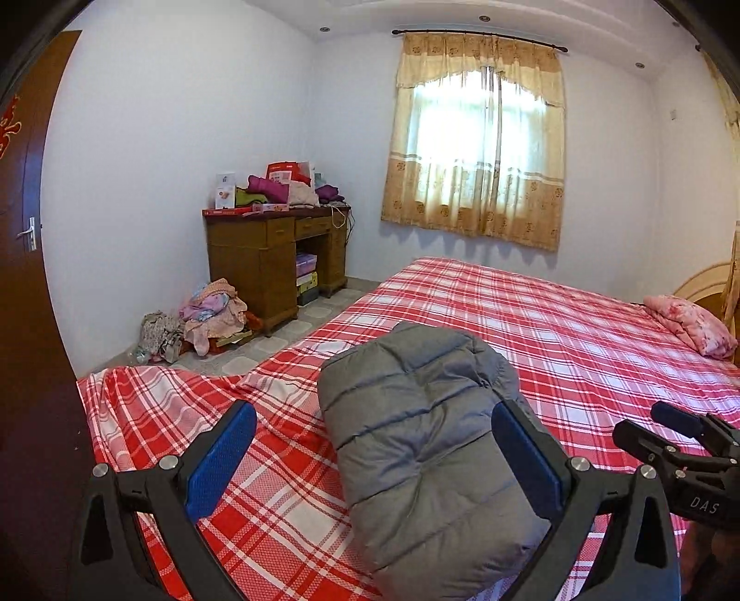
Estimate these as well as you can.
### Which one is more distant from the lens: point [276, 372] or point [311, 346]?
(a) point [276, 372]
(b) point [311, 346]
b

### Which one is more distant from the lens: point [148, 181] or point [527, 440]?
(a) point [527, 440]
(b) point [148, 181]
b

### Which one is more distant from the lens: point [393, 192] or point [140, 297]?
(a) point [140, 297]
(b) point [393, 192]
b

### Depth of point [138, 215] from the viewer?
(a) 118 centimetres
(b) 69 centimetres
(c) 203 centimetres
a

